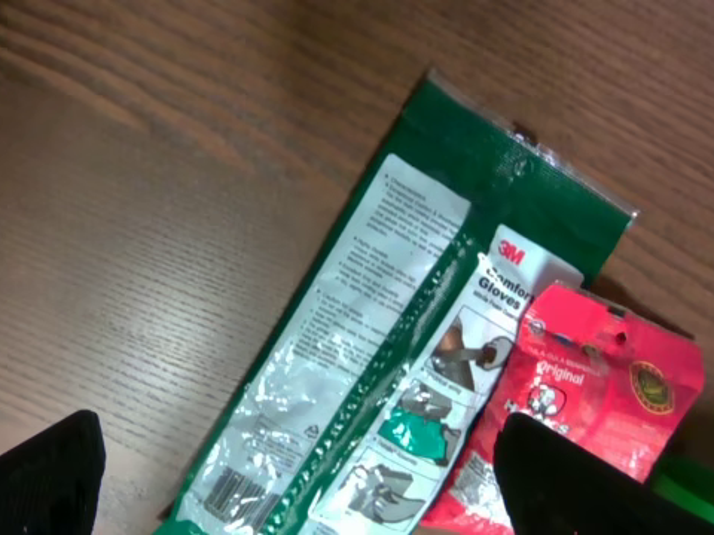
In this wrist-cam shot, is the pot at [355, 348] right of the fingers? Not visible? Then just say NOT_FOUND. NOT_FOUND
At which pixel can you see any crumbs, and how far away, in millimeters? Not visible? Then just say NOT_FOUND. NOT_FOUND
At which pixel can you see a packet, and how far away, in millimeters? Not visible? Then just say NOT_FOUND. [414, 297], 256mm
